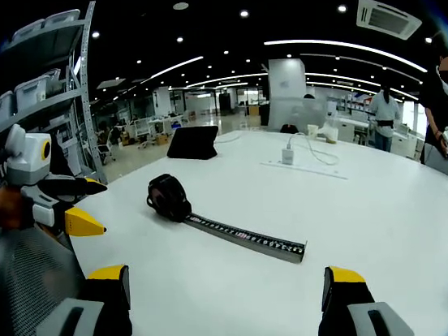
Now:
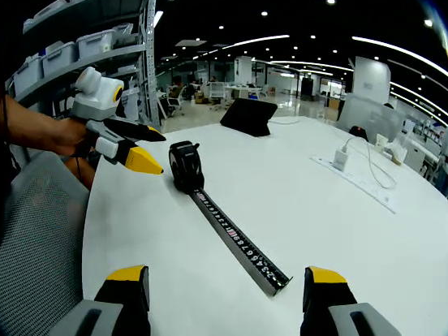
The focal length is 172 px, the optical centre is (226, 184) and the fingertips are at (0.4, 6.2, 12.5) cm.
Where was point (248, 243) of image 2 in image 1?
[259, 236]
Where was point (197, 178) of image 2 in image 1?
[185, 206]
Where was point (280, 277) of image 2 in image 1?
[297, 246]
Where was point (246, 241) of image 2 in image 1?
[257, 236]
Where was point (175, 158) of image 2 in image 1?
[160, 192]
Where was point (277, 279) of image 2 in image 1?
[297, 248]
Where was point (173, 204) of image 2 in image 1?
[173, 235]
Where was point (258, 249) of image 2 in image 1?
[270, 237]
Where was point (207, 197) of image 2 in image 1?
[201, 218]
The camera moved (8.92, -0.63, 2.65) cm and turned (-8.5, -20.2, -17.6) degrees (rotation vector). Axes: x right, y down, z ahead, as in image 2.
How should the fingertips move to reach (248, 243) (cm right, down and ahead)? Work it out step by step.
Same point in image 1: (259, 236)
Lens distortion: small
Without the rotation = (259, 236) rotated by (8.5, 20.2, 17.6) degrees = (310, 232)
Parallax in x = 310 − 248 = 62 px
Pixels from centre = 310 − 226 = 84 px
Depth = (focal length × move right − pixels from centre × move ahead) / parallax = (172 × 8.92 − 84 × 2.65) / 62 = (1534.24 − 222.6) / 62 = 1311.64 / 62 = 21.2 cm
Right of the camera ≈ 2.8 cm
Down from the camera ≈ 7.6 cm
Offset = (right, down, depth) − fingertips = (2.8, 7.6, 21.2) − (0.4, 6.2, 12.5) = (2.4, 1.4, 8.7) cm
Between the fingers? no
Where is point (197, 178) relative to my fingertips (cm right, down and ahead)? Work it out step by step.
Same point in image 1: (185, 206)
Lens distortion: small
Without the rotation = (185, 206) rotated by (8.5, 20.2, 17.6) degrees = (245, 176)
Parallax in x = 245 − 197 = 48 px
Pixels from centre = 245 − 226 = 19 px
Depth = (focal length × move right − pixels from centre × move ahead) / parallax = (172 × 8.92 − 19 × 2.65) / 48 = (1534.24 − 50.35) / 48 = 1483.89 / 48 = 30.9 cm
Right of the camera = (x − centre x) × depth / focal length = (197 − 226) × 30.9 / 172 = -5.2 cm
Down from the camera = (y − centre y) × depth / focal length = (178 − 184) × 30.9 / 172 = -1.1 cm
Offset = (right, down, depth) − fingertips = (-5.2, -1.1, 30.9) − (0.4, 6.2, 12.5) = (-5.6, -7.3, 18.4) cm
Between the fingers? no
